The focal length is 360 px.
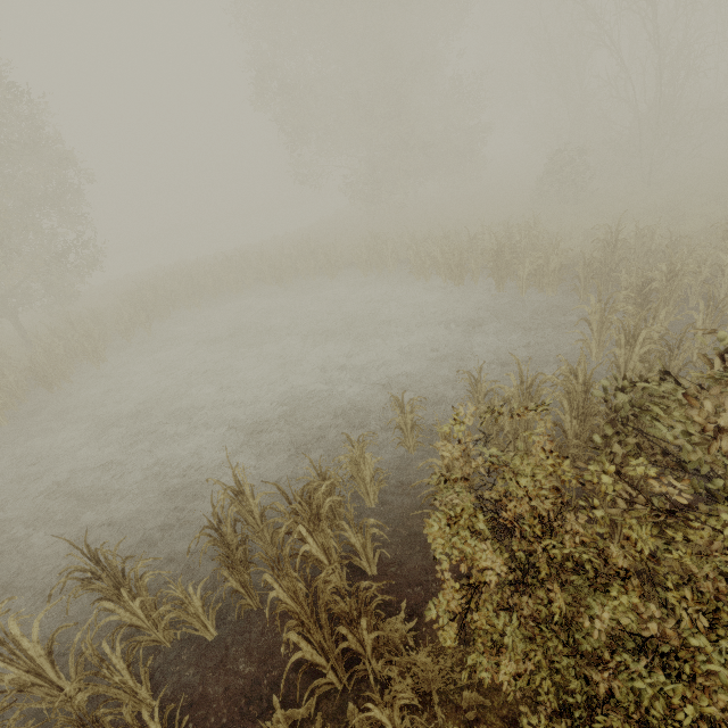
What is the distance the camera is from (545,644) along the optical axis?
2.73m

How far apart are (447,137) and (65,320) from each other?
26967 mm

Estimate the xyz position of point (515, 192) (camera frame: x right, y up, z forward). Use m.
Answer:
(10.65, 12.01, 25.53)

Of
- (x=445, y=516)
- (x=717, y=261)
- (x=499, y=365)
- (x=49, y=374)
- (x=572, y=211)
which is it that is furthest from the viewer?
(x=572, y=211)

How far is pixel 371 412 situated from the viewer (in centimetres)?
866

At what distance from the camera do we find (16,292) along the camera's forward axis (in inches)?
765

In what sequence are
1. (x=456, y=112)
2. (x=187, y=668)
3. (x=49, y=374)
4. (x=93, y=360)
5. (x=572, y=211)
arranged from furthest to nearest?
(x=456, y=112) → (x=572, y=211) → (x=93, y=360) → (x=49, y=374) → (x=187, y=668)

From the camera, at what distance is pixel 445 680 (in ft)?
12.8

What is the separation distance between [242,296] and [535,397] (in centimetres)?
1710

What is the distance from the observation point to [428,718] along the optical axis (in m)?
3.85

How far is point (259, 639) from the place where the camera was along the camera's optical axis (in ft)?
16.0

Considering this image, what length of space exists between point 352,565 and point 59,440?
33.2ft

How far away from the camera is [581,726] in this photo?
281cm

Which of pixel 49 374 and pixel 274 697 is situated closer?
pixel 274 697

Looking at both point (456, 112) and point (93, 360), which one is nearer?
point (93, 360)

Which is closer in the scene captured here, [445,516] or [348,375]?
[445,516]

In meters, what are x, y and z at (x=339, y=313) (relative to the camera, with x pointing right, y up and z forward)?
(-0.99, 2.04, 14.67)

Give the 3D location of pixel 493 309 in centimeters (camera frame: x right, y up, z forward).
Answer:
(424, 177, 1195)

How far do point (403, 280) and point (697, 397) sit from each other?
43.9 feet

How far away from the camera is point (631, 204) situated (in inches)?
702

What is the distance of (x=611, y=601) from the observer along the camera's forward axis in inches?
89.7
